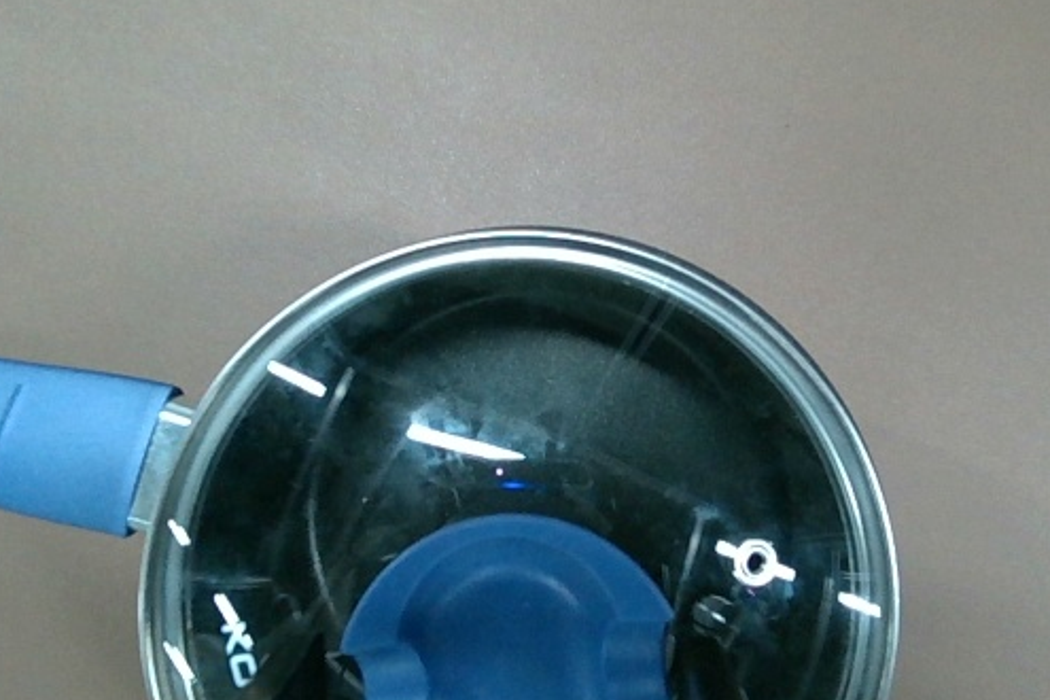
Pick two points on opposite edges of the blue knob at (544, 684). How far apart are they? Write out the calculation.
Actual size ≈ 5.2 cm
Opposite edges: (365, 697), (665, 676)
Size in pixels = sqrt((665 - 365)^2 + (697 - 676)^2) = 301 px
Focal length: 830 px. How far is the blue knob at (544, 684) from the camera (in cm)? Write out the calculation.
Distance from the camera = focal length * actual size / size in pixels = 830 * 5.2 / 301 = 14.3 cm
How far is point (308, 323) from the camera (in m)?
0.190
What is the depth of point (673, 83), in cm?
27.4
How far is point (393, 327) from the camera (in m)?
0.193
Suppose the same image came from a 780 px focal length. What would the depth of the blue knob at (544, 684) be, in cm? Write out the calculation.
Distance from the camera = focal length * actual size / size in pixels = 780 * 5.2 / 301 = 13.5 cm
